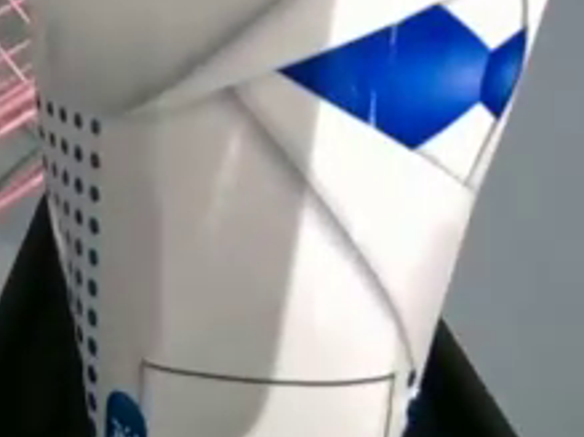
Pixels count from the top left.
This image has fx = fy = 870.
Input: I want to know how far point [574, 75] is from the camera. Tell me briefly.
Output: 1.35 meters from the camera.
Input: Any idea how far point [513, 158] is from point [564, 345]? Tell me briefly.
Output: Roughly 0.29 meters.
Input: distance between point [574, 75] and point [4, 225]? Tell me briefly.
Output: Close to 0.84 meters.
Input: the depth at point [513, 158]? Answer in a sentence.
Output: Point [513, 158] sits about 1.31 meters away.
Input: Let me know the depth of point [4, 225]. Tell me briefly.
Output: Approximately 1.08 meters.
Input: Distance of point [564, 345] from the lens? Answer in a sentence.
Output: It's about 1.36 meters away.
